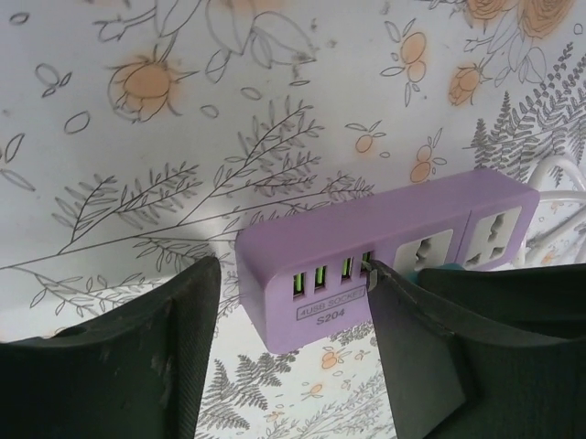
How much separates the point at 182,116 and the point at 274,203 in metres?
0.052

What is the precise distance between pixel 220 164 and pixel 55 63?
5.7cm

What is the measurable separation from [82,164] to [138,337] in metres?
0.065

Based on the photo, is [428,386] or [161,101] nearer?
[428,386]

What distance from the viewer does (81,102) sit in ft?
0.339

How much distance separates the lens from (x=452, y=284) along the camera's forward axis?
146mm

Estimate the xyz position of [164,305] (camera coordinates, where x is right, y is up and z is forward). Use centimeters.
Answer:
(-3.2, -2.2, 9.3)

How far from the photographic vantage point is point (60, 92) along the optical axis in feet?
0.328

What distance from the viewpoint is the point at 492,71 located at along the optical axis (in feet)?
0.560

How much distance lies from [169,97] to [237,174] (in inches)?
1.45

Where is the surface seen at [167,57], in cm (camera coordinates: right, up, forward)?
(-3.7, 4.9, 10.7)

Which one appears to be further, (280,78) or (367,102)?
(367,102)

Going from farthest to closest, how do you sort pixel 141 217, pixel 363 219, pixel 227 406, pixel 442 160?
pixel 227 406, pixel 442 160, pixel 363 219, pixel 141 217

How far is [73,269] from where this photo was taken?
12.6cm

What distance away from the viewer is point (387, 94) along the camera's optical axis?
0.150 metres

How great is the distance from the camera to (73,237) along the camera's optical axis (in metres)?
0.121

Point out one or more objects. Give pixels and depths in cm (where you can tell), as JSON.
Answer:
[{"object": "white cable", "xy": [557, 196]}, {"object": "plug", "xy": [412, 268], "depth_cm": 16.5}]

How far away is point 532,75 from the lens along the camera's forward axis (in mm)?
185
